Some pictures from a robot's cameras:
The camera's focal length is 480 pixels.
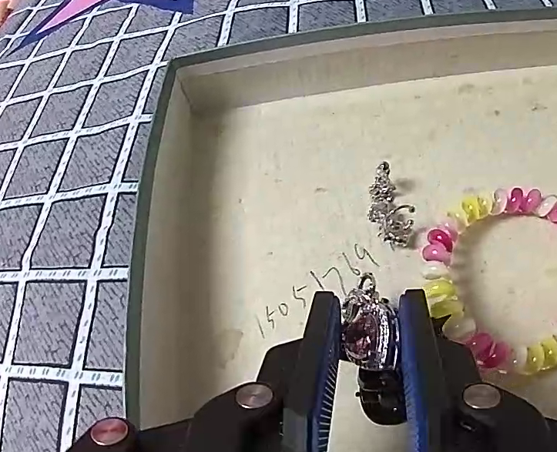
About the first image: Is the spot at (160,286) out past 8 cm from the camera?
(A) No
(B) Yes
B
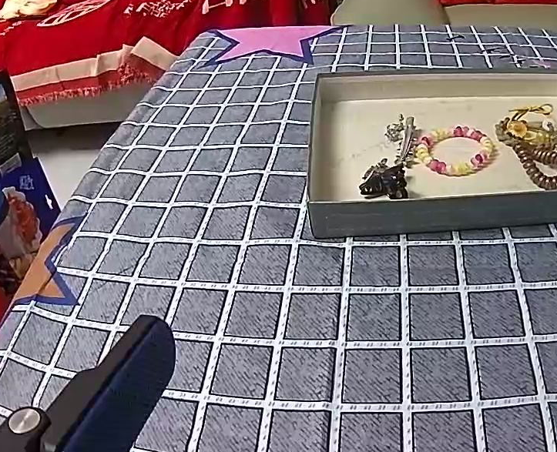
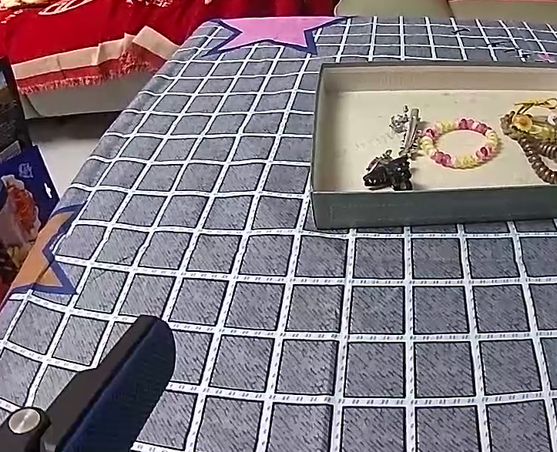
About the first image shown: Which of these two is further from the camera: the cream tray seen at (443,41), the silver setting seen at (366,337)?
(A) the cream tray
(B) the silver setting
A
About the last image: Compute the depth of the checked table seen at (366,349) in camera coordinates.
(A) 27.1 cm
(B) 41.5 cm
A
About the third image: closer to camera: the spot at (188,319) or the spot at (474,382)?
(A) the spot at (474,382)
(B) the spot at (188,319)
A
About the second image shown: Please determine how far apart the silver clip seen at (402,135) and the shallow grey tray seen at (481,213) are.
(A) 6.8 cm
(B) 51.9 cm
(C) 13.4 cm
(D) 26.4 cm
C
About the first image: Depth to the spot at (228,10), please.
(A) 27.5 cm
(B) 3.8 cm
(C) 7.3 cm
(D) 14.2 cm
A
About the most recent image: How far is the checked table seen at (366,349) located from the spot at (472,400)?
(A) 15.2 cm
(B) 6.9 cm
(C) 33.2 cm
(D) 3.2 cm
B
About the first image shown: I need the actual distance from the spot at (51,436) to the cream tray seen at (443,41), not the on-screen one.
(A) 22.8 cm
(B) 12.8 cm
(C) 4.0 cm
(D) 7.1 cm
A
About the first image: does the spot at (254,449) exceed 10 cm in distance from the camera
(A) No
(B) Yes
A
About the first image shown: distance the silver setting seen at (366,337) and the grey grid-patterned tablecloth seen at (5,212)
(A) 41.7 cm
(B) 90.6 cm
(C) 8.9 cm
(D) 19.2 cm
D
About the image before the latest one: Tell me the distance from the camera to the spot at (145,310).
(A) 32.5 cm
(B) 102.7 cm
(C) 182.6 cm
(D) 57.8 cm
A
